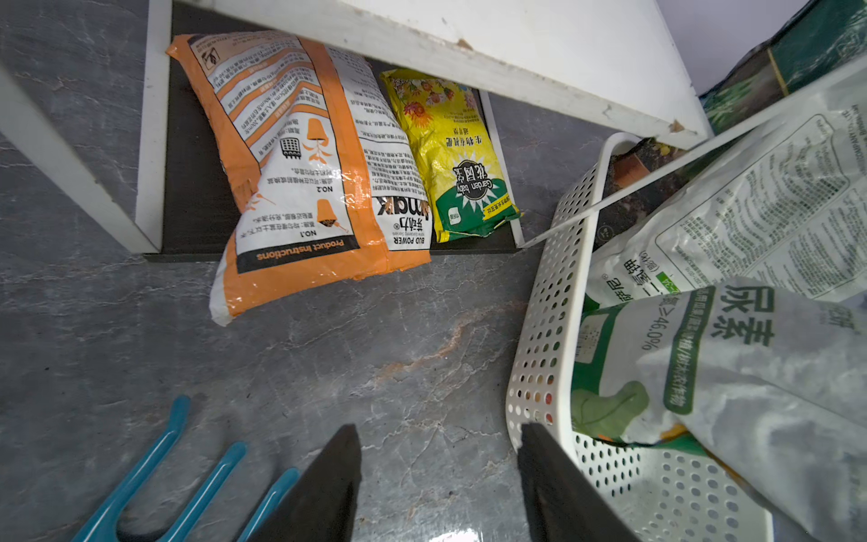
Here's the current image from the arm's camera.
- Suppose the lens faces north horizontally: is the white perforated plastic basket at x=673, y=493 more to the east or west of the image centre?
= east
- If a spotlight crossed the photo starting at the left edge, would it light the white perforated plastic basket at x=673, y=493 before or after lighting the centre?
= after
